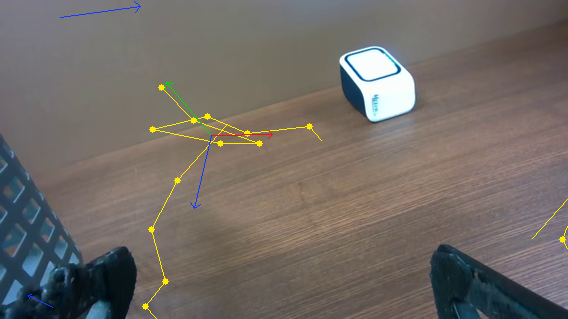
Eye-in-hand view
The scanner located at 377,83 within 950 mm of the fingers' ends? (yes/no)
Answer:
Yes
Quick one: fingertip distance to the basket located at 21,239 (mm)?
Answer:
235
